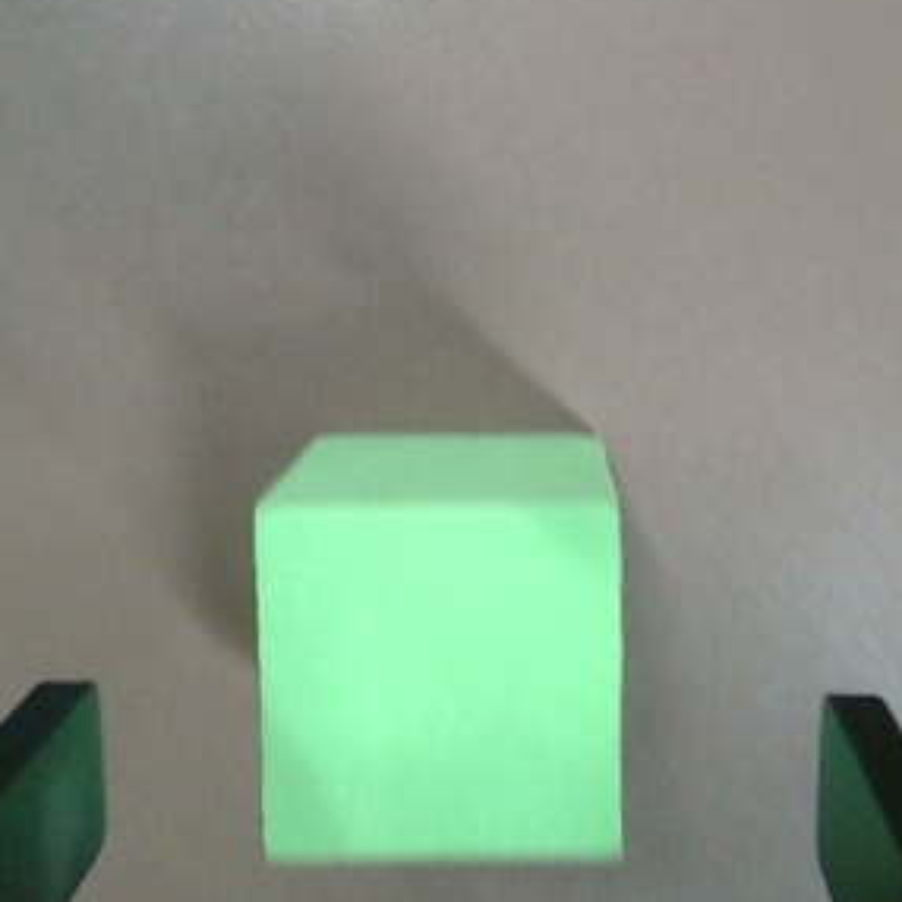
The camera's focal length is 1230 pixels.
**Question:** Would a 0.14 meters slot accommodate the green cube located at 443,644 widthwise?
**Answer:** yes

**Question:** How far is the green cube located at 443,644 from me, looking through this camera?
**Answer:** about 20.0 centimeters

